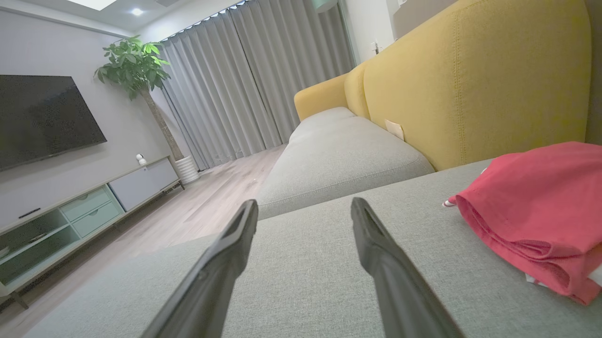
(1) How far from the camera would you say the point at (240, 88) is? Tell me briefly.
Solution: Somewhere near 362 cm.
(2) Compared with the point at (376, 77), is the point at (149, 126) farther from the camera? Write 1 for yes and 0 for no.
Solution: 1
(3) whats closer to the camera the point at (249, 92) or the point at (512, 311)
Answer in a sentence.
Solution: It looks like the point at (512, 311) is nearer.
(4) Can you measure the point at (249, 92) to the point at (154, 36)? Answer in a sentence.
Solution: They're about 163 cm apart.
